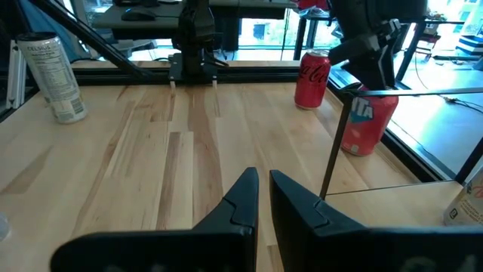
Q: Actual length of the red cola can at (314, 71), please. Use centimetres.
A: 13 centimetres
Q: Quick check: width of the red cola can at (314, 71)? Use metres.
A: 0.06 metres
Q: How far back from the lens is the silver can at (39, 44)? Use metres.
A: 0.39 metres
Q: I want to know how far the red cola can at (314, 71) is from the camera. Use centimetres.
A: 52 centimetres
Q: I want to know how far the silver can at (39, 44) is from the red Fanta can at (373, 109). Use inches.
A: 21 inches
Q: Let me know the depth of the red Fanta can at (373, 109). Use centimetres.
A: 37 centimetres
